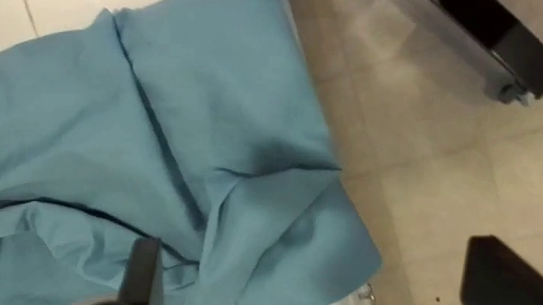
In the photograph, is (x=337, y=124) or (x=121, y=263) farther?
(x=337, y=124)

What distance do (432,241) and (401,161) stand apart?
0.196 meters

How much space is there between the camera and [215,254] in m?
0.344

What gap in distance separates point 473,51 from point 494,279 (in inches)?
47.10

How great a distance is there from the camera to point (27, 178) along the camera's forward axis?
1.138 ft

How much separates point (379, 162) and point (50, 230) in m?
1.024

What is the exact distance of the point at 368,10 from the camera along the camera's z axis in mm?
1276

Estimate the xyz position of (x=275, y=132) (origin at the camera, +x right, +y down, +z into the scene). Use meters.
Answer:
(0.002, -0.012, 0.344)

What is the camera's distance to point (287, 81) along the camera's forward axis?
1.122ft

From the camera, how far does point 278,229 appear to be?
0.348 meters

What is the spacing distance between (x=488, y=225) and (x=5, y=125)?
3.799 feet

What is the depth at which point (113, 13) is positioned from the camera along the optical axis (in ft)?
1.196

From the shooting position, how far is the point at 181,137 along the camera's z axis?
358mm

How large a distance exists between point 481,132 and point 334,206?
1.003 metres

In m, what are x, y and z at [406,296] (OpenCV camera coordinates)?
(0.311, 0.336, 1.335)

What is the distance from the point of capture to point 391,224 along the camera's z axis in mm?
1315

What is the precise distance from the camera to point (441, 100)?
1277 millimetres

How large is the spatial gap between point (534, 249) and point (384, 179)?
0.352 m

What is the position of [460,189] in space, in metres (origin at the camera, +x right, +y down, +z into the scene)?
(0.410, 0.084, 1.290)

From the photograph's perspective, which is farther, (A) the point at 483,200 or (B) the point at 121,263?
(A) the point at 483,200

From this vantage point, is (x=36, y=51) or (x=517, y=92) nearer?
(x=36, y=51)
